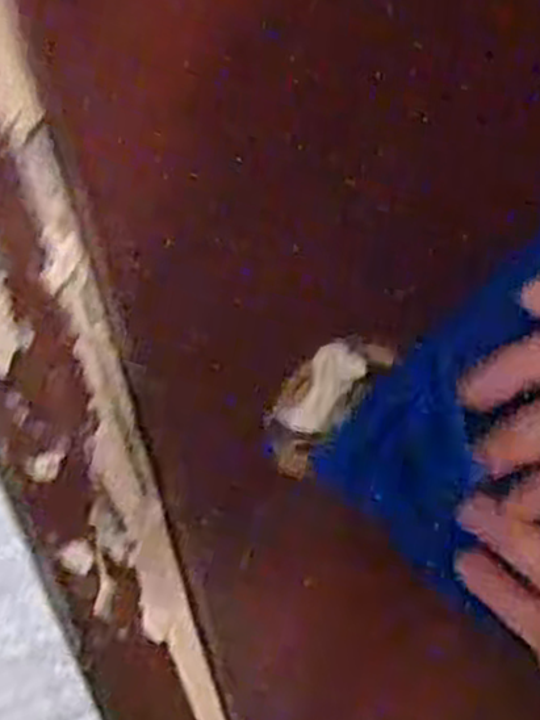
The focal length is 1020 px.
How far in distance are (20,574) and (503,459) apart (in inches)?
6.22

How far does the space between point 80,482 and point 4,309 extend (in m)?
0.069

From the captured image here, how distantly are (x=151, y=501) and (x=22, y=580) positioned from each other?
0.158 feet

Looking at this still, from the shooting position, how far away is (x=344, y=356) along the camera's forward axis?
332 millimetres

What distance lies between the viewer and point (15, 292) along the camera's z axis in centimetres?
29.2

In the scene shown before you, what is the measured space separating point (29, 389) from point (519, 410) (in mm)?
158

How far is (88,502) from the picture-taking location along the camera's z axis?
34.2cm

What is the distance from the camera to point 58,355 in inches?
12.14

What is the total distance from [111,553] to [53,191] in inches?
5.25

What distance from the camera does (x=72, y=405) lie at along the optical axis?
31.9 cm

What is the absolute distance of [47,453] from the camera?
32.7cm

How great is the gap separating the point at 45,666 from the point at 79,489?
0.190 ft

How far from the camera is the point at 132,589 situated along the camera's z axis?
0.372 m

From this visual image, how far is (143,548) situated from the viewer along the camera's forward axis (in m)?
0.362

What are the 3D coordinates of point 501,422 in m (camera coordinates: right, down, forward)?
(0.078, 0.021, 0.346)

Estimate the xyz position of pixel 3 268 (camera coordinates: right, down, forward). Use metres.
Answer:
(-0.073, -0.026, 0.286)

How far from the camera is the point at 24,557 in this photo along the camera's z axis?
32.2 cm

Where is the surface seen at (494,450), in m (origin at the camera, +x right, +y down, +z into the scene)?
(0.076, 0.030, 0.349)
